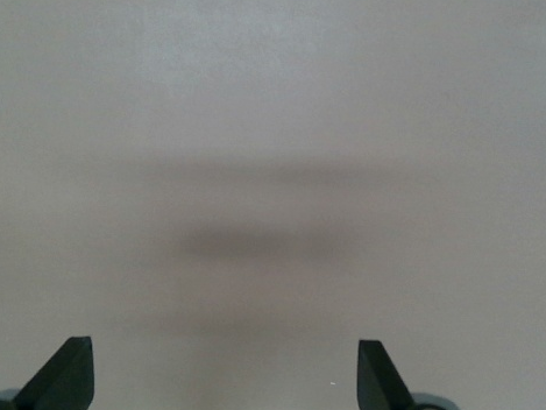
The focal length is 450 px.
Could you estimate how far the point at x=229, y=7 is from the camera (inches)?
around 19.9 in
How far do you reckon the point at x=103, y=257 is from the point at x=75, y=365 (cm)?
around 46.0 cm
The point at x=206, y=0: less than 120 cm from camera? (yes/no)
yes
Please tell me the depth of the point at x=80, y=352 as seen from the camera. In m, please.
around 0.140 m
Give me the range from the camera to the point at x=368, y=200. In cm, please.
around 57.3 cm
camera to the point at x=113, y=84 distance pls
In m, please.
around 0.517 m
